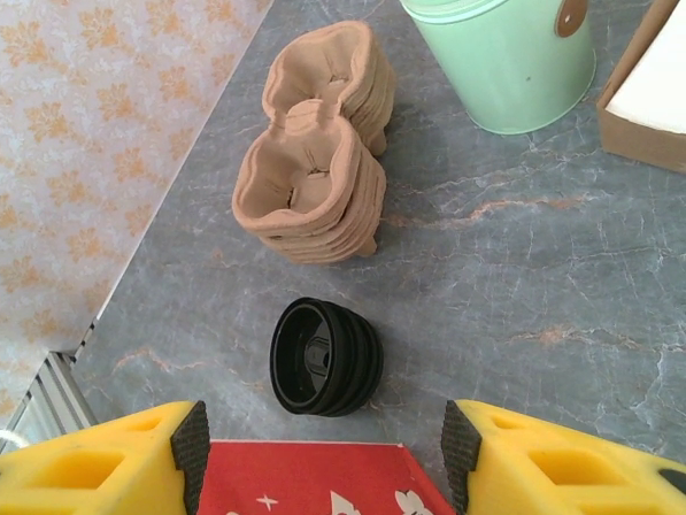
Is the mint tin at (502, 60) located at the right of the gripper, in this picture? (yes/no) yes
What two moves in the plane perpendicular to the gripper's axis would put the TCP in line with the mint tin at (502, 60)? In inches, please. 4.8 in to the right / 2.2 in up
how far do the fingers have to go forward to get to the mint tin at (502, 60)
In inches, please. 10.2 in
